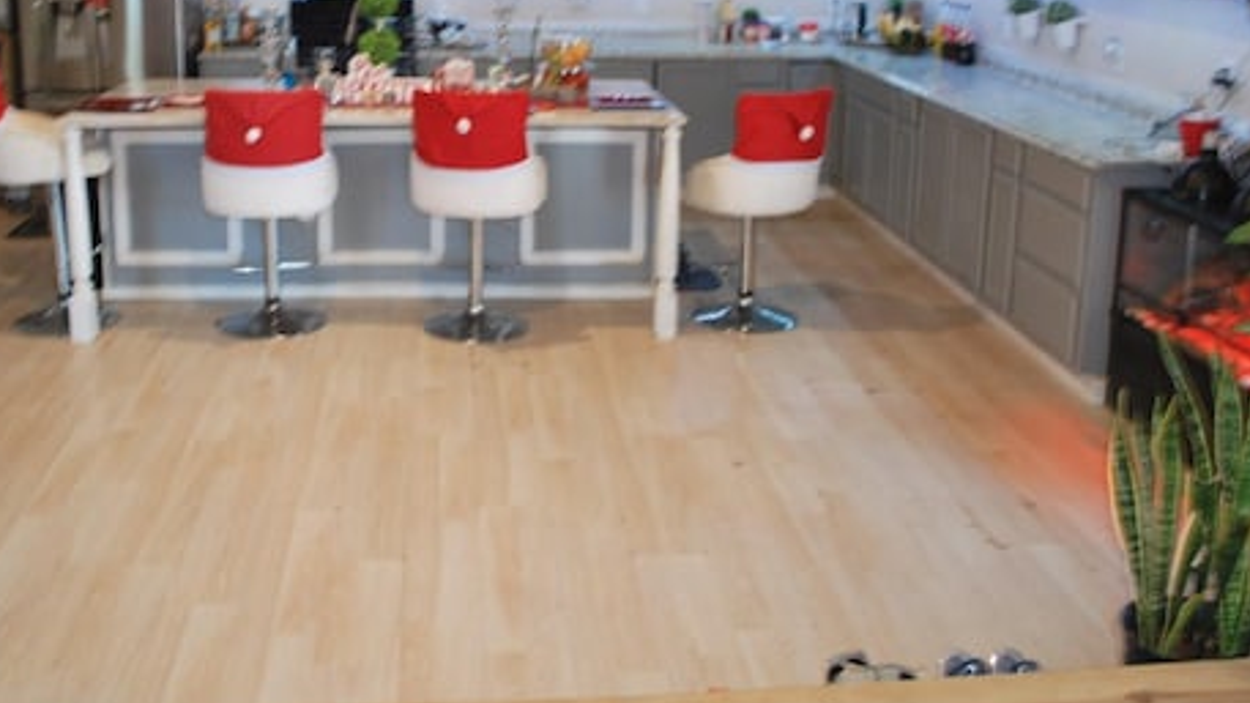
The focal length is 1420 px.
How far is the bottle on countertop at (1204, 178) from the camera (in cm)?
516.8
